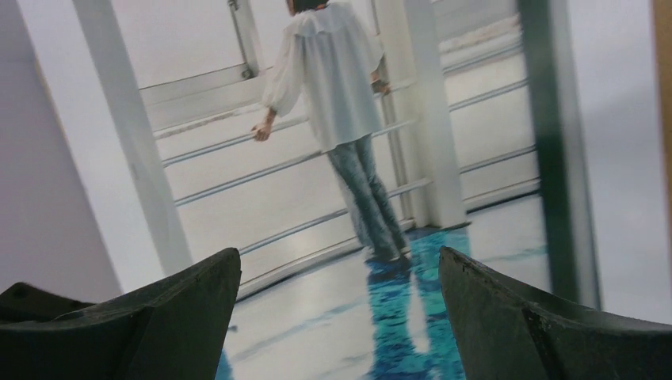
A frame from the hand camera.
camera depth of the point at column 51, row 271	74.7 centimetres
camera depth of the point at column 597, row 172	16.1 centimetres
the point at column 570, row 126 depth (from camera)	16.2 centimetres
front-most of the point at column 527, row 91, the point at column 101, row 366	The point at column 101, row 366
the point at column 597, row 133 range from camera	15.6 centimetres
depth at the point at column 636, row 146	14.9 centimetres
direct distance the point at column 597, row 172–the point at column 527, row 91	5.1 centimetres
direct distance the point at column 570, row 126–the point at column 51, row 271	97.2 centimetres
